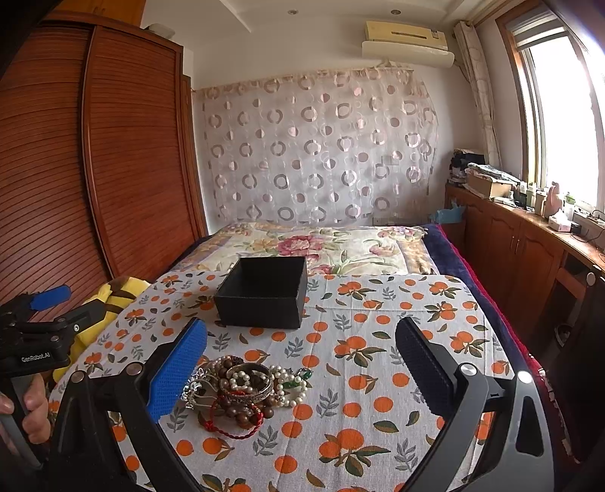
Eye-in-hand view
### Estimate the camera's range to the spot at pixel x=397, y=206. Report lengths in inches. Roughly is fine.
81 in.

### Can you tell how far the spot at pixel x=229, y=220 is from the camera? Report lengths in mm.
2413 mm.

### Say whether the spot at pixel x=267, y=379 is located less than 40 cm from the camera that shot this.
Yep.

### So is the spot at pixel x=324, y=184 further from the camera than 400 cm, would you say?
Nope.

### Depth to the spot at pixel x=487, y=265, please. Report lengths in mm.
1262 mm.

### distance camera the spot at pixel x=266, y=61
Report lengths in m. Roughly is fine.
1.67 m.

